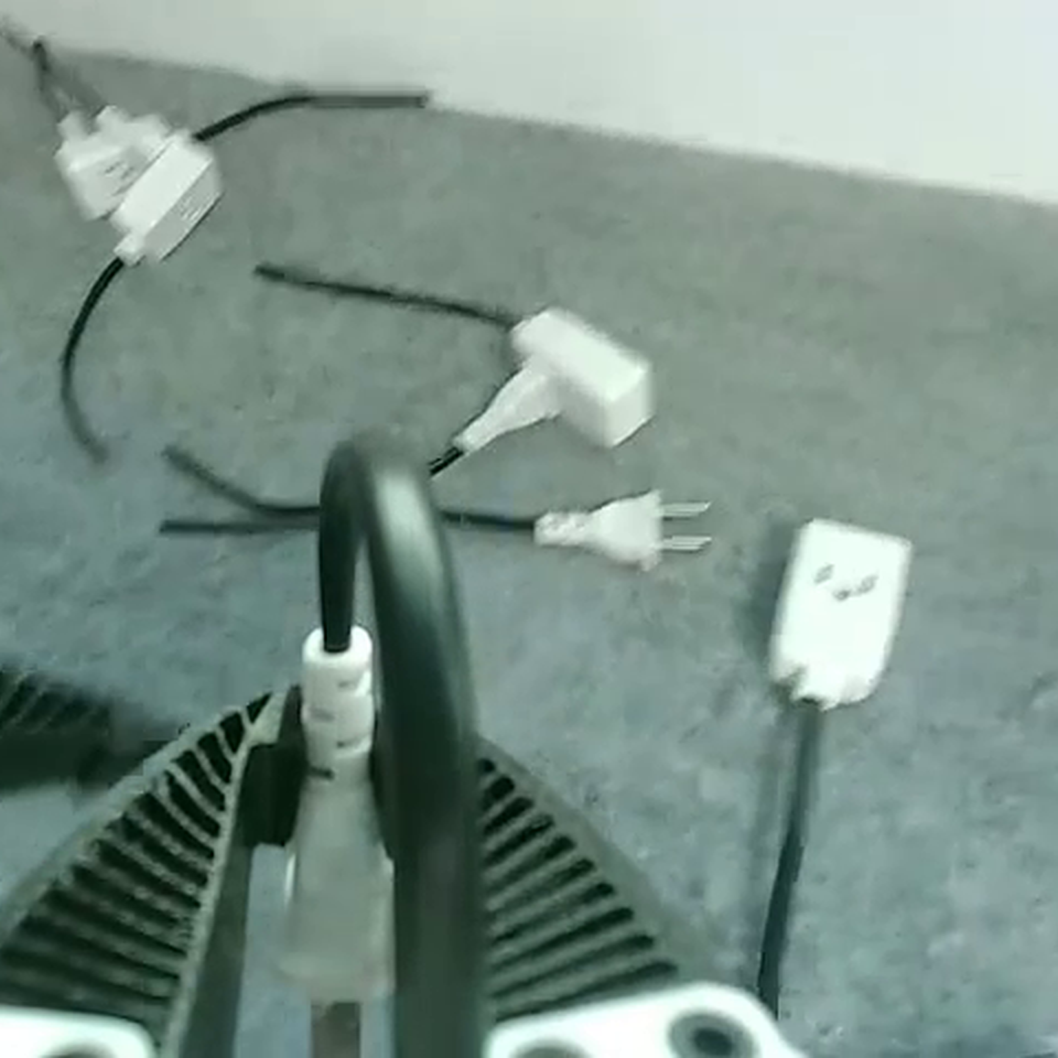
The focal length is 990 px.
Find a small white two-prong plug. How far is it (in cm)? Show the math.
Position in the image: (622, 530)
Edges: (617, 500), (630, 565)
Span in the image = √((630 - 617)² + (565 - 500)²) = 66 px
Physical span ≈ 2.1 cm
Depth = focal length · physical span / span in the image = 990 · 2.1 / 66 = 31.5 cm
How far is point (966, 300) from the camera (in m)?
0.365
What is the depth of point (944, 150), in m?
0.395
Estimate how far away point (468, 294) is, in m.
0.402
